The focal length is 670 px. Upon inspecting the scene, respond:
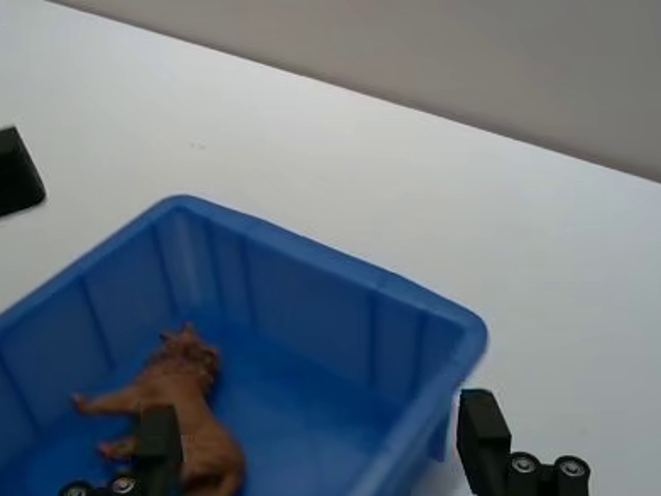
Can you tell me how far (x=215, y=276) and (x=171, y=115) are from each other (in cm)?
24.5

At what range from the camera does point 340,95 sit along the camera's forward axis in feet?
1.812

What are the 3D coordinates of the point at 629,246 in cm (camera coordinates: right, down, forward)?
(17.8, -0.1, 40.3)

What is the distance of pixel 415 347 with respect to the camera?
0.953 feet

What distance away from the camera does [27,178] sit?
0.145 metres

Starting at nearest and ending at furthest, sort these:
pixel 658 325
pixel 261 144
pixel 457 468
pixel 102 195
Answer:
pixel 457 468 < pixel 658 325 < pixel 102 195 < pixel 261 144

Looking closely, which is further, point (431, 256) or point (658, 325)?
point (431, 256)

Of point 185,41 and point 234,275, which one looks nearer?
point 234,275

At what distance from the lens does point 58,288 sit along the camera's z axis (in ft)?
0.952

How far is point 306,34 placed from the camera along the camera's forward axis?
57.0cm

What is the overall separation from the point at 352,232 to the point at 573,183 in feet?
0.499

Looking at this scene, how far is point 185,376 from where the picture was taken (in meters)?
0.303

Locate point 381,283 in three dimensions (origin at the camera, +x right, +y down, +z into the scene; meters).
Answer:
(0.021, 0.015, 0.288)

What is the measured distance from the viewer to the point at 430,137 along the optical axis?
501mm

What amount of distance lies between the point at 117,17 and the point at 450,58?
1.288 ft

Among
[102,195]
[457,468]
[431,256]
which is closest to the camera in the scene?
[457,468]

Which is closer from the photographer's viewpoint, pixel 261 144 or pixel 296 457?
pixel 296 457

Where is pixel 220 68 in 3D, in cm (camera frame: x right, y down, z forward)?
(-10.1, -16.4, 60.4)

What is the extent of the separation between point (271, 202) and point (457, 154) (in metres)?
0.138

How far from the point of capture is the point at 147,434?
0.160 m

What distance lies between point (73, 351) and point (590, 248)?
0.298m

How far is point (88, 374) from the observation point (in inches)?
12.63

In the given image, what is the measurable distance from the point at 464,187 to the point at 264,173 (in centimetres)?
14.1
